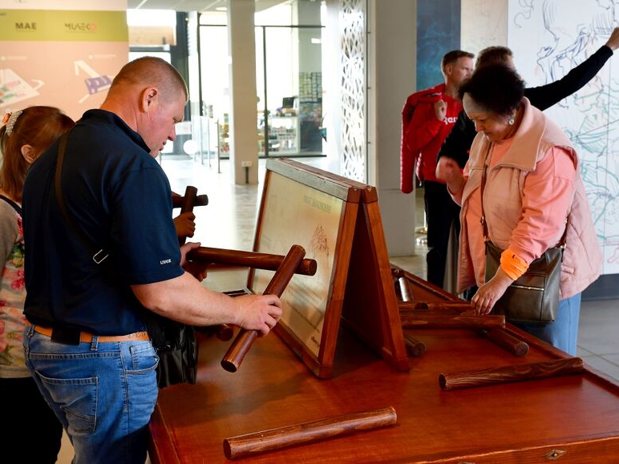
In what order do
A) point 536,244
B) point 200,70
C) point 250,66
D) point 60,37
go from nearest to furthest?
point 536,244 < point 60,37 < point 250,66 < point 200,70

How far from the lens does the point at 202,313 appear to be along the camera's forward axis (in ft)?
4.85

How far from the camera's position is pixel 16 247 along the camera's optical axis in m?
2.01

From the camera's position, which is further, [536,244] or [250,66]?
[250,66]

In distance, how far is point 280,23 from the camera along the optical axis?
17404 millimetres

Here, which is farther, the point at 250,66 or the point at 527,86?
the point at 250,66

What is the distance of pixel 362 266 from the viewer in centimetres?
175

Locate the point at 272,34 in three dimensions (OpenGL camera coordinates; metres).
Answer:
(-0.85, 4.51, -17.37)

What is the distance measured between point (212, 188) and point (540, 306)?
10.6 m

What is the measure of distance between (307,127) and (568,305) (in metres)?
15.7

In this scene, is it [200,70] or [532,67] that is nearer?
[532,67]

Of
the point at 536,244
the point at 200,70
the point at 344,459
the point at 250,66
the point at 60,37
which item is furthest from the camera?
the point at 200,70

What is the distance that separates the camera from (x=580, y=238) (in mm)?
2320

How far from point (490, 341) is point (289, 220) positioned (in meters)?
0.62

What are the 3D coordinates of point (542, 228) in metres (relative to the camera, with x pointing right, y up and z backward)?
(0.66, 0.01, -2.15)

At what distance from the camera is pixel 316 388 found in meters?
1.67

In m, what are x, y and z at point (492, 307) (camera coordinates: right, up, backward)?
(0.54, -0.22, -2.23)

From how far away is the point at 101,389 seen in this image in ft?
4.86

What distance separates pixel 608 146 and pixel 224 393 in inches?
166

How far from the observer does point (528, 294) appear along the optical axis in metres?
2.26

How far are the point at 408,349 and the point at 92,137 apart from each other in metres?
0.89

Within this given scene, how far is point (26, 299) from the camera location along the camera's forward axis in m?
1.57

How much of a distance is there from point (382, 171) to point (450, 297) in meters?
4.52
